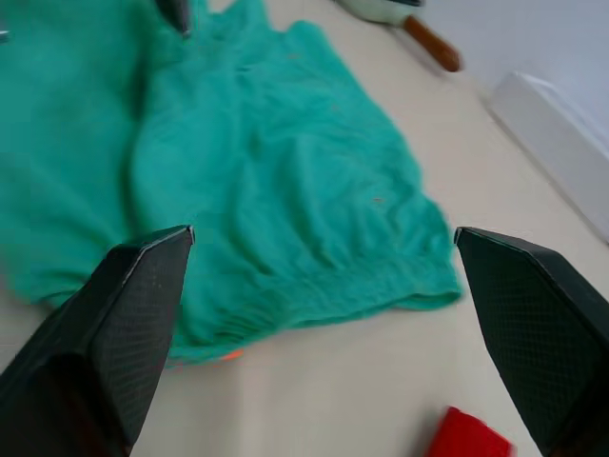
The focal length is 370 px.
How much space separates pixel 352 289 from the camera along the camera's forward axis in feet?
0.66

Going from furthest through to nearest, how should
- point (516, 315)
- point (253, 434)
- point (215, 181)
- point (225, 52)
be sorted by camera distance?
1. point (225, 52)
2. point (215, 181)
3. point (253, 434)
4. point (516, 315)

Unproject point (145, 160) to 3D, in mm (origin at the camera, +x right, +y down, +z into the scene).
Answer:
(-79, -32, 184)

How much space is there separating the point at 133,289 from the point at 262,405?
0.369 ft

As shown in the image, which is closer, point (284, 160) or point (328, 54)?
point (284, 160)

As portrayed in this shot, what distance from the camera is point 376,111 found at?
14.52 inches

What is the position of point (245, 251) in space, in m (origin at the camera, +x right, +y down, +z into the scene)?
(-0.030, 0.014, 0.186)

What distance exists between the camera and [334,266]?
8.12 inches

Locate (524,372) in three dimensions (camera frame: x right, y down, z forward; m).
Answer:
(0.043, 0.029, 0.071)

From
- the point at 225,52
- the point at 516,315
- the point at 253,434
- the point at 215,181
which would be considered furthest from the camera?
the point at 225,52

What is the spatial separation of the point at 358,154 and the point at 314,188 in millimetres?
79

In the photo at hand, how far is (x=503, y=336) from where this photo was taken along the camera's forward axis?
0.08m

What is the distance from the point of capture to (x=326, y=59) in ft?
1.27

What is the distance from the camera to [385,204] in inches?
10.61

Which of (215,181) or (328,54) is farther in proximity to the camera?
(328,54)

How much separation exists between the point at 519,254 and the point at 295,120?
0.780ft

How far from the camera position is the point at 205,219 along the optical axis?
0.19 m

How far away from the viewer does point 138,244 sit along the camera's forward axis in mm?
75

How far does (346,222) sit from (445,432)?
0.408ft

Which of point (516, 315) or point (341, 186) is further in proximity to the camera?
point (341, 186)

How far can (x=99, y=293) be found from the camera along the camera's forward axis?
61 mm

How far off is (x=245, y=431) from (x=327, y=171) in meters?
0.17

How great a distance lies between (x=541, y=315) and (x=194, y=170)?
178 millimetres
